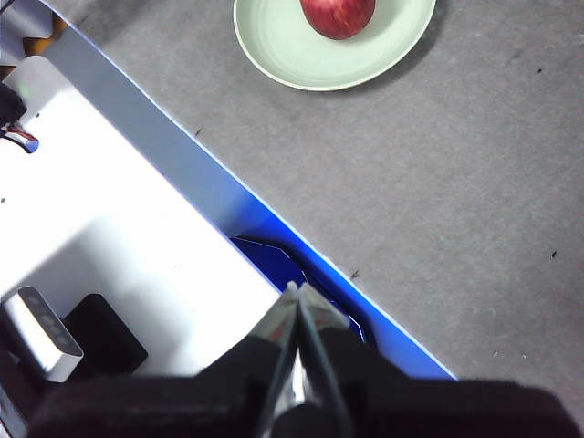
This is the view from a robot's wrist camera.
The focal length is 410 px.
[INFO] the green plate at (319, 55) depth: 42.4 cm.
[INFO] the spot at (204, 47) camera range: 45.4 cm.
[INFO] the spot at (130, 291) depth from viewpoint: 40.7 cm.
[INFO] depth separation the spot at (257, 280) to the spot at (111, 132): 7.0 cm.
[INFO] distance from the spot at (204, 47) to the green plate at (319, 55): 13.0 cm.
[INFO] Distance (the spot at (130, 291), the spot at (33, 383)): 13.2 cm.
[INFO] the spot at (347, 356) depth from viewpoint: 8.8 cm.
[INFO] depth of the spot at (33, 383): 28.3 cm.
